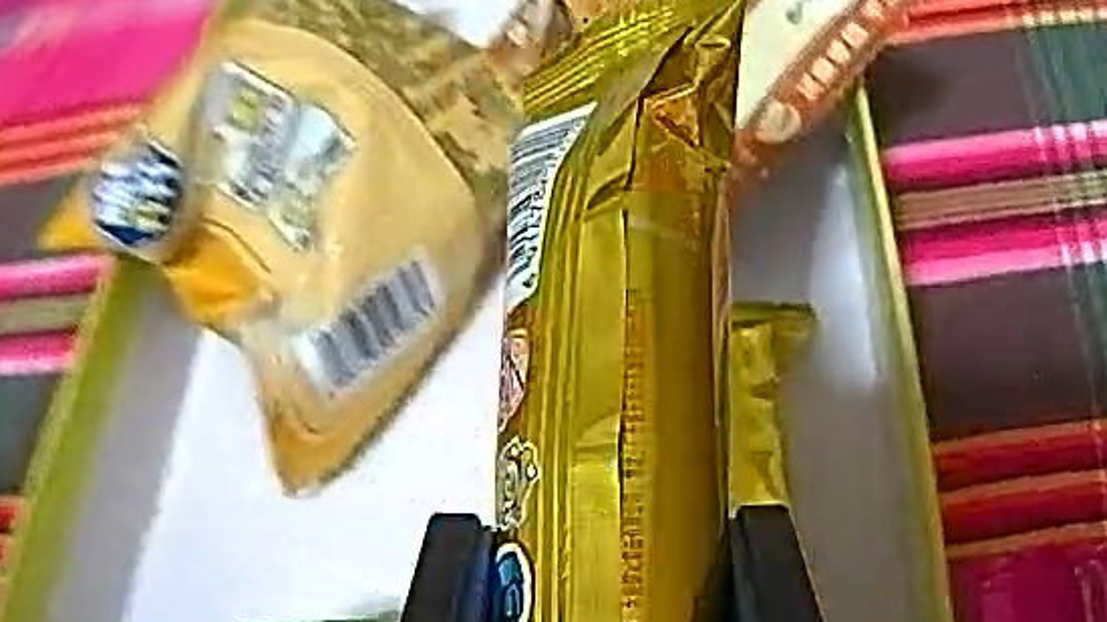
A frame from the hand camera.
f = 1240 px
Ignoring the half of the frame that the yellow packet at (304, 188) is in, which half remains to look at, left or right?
right
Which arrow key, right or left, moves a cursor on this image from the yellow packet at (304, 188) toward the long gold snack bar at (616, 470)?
right
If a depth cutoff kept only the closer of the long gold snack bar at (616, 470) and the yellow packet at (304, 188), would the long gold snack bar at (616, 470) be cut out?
no
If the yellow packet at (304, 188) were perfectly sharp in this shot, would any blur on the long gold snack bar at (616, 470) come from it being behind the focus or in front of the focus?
in front of the focus
